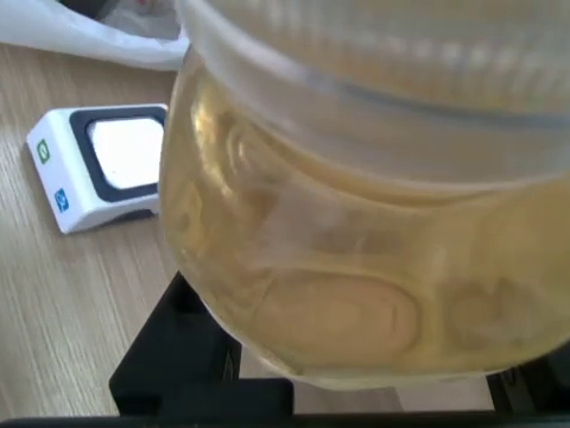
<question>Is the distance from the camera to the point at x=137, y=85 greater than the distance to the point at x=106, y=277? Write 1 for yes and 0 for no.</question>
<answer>1</answer>
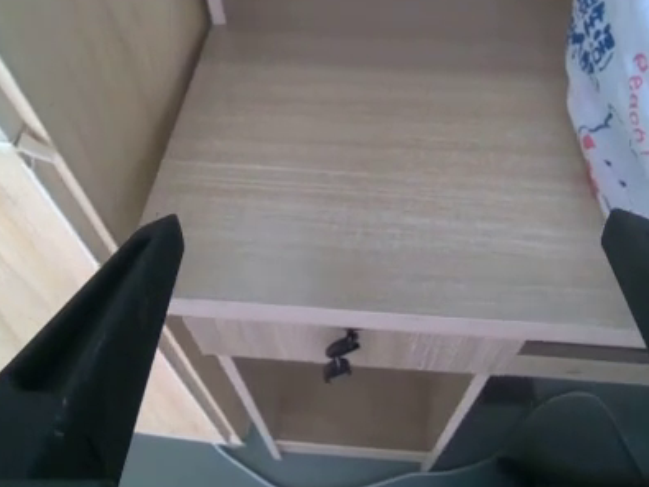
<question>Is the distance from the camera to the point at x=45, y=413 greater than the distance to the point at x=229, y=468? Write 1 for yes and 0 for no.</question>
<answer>0</answer>
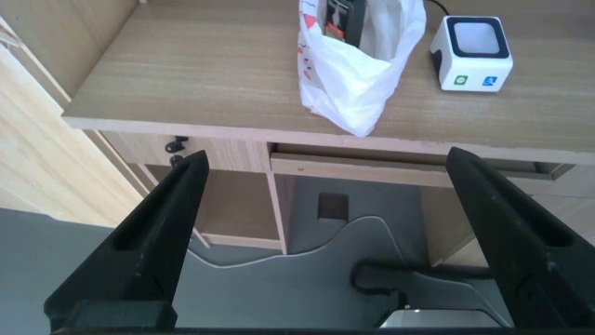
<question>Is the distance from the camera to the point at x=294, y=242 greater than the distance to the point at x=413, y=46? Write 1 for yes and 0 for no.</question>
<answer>1</answer>
